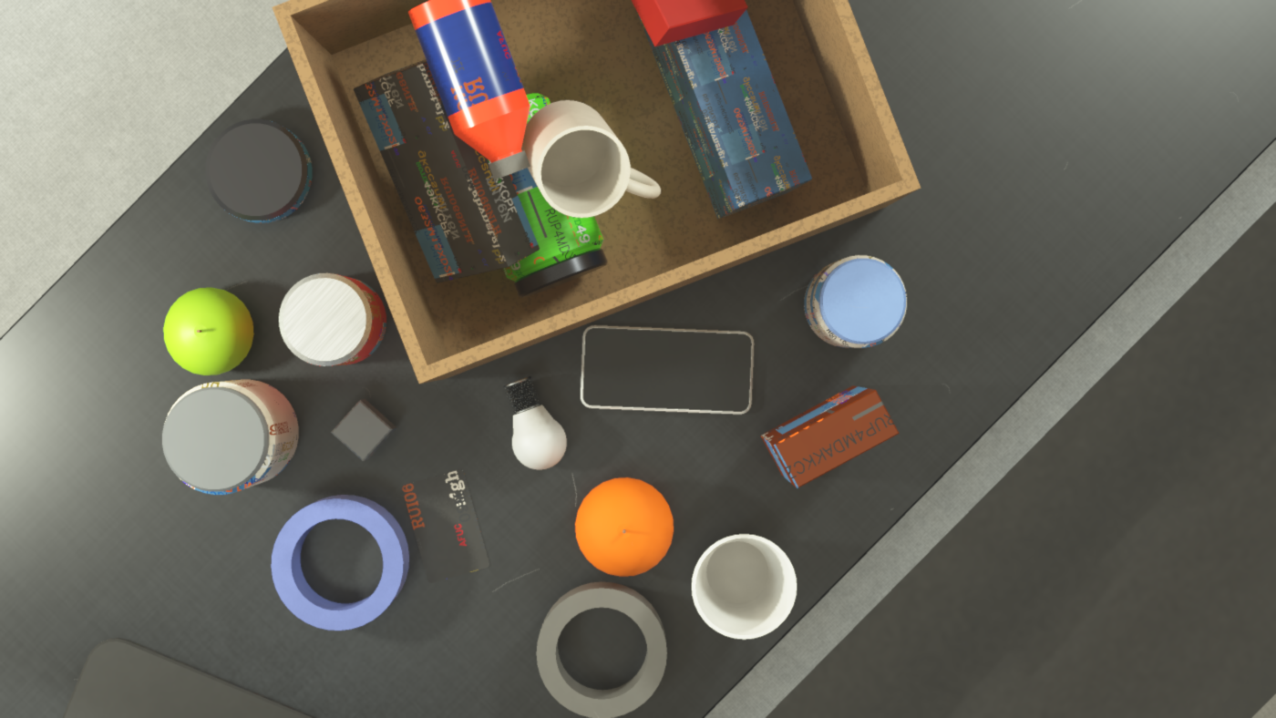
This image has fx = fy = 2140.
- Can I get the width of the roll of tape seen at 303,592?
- 11 centimetres
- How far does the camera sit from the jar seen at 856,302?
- 168 centimetres
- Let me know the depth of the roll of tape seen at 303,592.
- 177 centimetres
